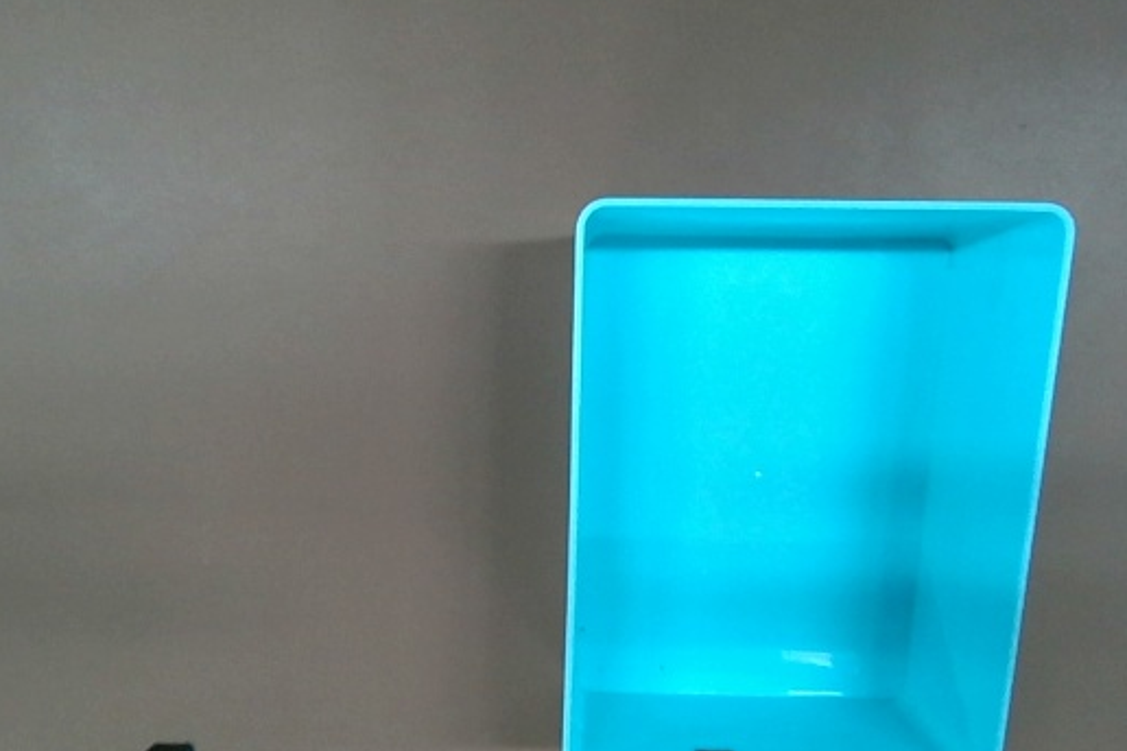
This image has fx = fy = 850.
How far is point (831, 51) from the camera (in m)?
0.447
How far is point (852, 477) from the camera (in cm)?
49.3
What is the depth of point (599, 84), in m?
0.452
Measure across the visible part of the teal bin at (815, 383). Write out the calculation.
Actual size: about 23.4 cm
Opposite edges: (570, 491), (1035, 503)
Size in the image = sqrt((1035 - 570)^2 + (503 - 491)^2) = 465 px
